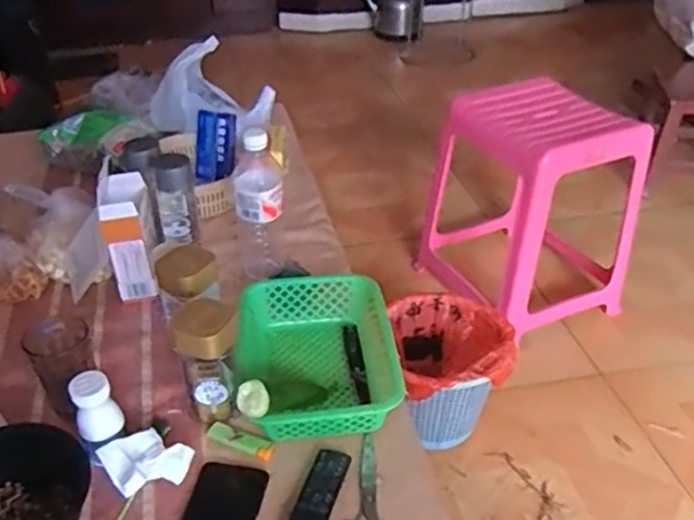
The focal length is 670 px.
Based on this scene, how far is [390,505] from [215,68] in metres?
2.332

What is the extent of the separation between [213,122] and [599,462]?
936 millimetres

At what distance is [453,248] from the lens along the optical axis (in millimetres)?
1713

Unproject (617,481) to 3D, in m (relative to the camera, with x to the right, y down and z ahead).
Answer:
(0.485, 0.402, 1.218)

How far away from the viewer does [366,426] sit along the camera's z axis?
72.9 centimetres

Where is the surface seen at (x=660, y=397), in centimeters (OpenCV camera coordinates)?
(62.6, 28.0, 137.6)

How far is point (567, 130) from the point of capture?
1364 mm

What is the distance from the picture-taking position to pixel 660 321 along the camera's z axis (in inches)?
59.69

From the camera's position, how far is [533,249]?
1366 millimetres

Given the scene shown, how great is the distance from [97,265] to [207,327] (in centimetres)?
30.9

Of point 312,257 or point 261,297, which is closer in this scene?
point 261,297

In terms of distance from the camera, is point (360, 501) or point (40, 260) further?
point (40, 260)

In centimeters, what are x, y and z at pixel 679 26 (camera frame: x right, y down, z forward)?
(98.1, -68.8, 214.2)

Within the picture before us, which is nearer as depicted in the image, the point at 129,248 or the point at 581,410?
the point at 129,248

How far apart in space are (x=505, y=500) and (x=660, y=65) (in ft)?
5.587

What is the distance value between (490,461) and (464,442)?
6.1 centimetres

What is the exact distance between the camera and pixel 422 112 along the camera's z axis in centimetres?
255.5

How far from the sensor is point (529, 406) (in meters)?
1.351

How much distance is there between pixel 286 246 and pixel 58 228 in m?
0.351

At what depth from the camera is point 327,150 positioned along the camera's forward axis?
2.144 metres

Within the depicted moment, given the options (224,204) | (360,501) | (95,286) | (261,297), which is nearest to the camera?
(360,501)

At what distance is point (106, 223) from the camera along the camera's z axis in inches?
34.07

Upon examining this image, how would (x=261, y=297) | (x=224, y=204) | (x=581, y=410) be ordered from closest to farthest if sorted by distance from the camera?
(x=261, y=297) → (x=224, y=204) → (x=581, y=410)
